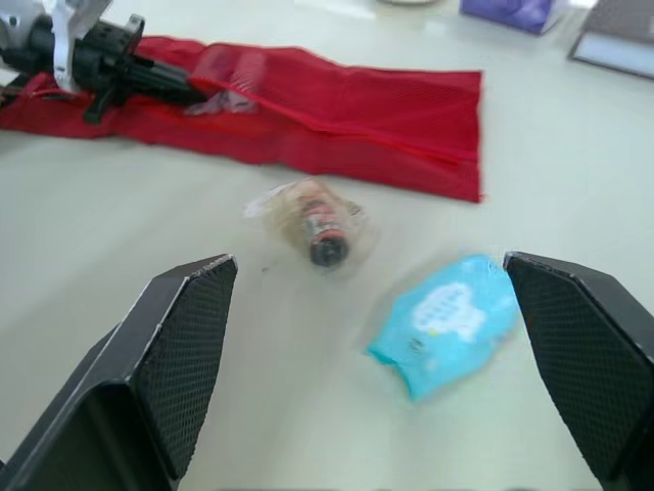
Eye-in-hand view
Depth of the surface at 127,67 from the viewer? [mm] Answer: Approximately 338 millimetres
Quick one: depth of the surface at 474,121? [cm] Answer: Approximately 36.5 centimetres
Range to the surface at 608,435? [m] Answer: Approximately 0.065 metres
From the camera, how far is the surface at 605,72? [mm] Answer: Approximately 439 millimetres
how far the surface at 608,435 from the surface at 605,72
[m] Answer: Approximately 0.508 metres
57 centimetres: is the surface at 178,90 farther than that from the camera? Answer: No
